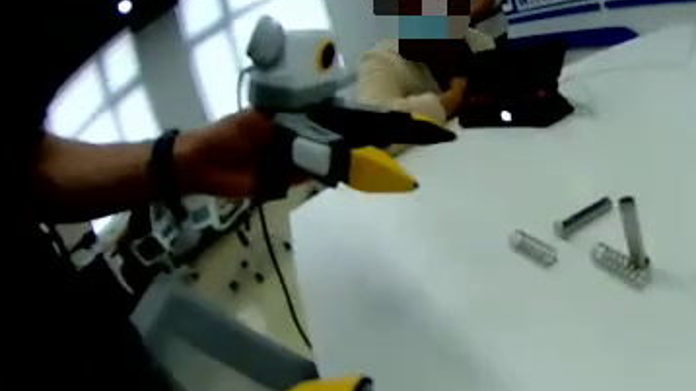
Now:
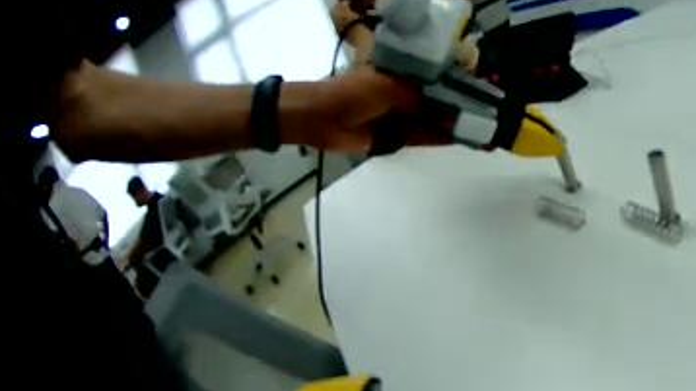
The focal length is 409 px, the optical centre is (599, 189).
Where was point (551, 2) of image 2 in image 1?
[548, 17]
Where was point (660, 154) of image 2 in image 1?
[630, 201]
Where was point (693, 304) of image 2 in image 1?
[653, 351]
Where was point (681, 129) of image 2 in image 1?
[659, 166]
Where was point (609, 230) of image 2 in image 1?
[580, 270]
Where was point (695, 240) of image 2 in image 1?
[662, 286]
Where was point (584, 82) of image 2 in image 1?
[570, 109]
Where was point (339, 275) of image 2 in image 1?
[320, 290]
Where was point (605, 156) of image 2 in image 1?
[584, 191]
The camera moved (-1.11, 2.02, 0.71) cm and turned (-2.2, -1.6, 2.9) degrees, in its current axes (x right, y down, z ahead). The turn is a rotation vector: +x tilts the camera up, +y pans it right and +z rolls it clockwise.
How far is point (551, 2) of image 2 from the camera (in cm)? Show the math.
Same point in image 1: (548, 17)
Lens distortion: too large to triangulate
Estimated depth ≈ 331.2 cm
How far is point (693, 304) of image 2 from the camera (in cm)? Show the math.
Same point in image 1: (653, 351)
Lens distortion: too large to triangulate
Estimated depth ≈ 22.9 cm
